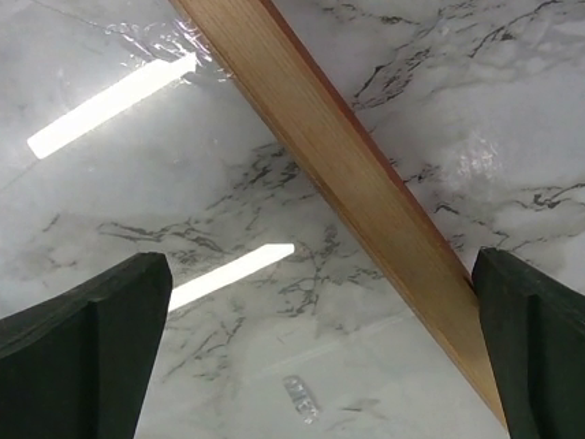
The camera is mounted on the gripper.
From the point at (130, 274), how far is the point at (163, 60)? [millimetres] 70 millimetres
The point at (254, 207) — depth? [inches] 7.1 inches
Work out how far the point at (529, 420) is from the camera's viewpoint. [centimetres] 10.6 centimetres
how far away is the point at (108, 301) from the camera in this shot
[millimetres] 116 millimetres
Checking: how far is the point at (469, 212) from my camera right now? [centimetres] 17.7 centimetres
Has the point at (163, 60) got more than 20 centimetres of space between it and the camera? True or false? false
